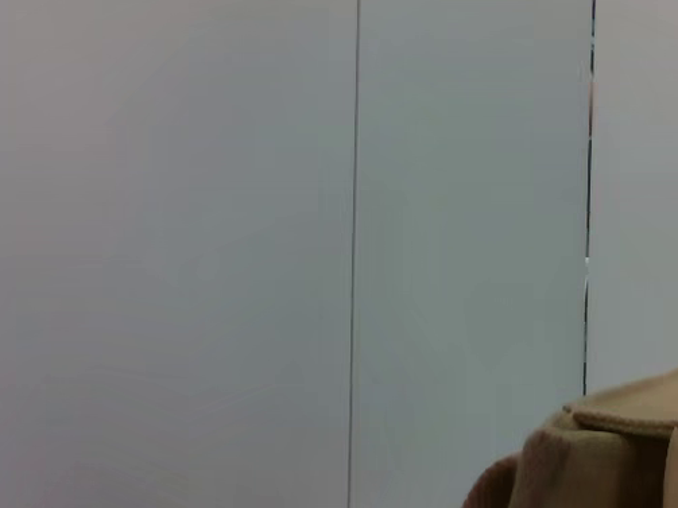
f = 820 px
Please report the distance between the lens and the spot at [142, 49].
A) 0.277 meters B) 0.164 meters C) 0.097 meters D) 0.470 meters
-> D)
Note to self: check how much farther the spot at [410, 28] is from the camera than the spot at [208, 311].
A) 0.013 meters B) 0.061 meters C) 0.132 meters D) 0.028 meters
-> C)
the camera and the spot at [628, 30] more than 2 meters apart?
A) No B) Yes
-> A)
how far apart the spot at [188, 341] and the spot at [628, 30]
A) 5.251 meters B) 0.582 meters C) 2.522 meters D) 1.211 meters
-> B)
